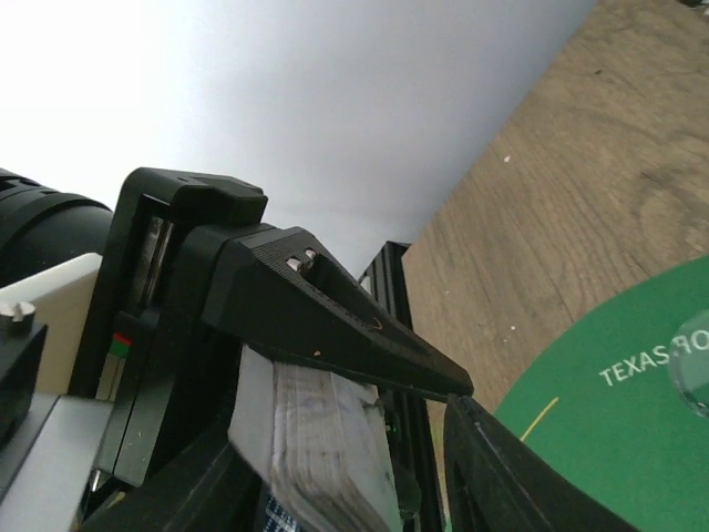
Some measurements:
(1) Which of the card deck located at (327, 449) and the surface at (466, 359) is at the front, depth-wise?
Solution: The card deck located at (327, 449).
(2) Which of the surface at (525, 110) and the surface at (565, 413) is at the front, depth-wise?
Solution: The surface at (565, 413).
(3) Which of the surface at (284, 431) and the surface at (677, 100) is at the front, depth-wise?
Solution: The surface at (284, 431).
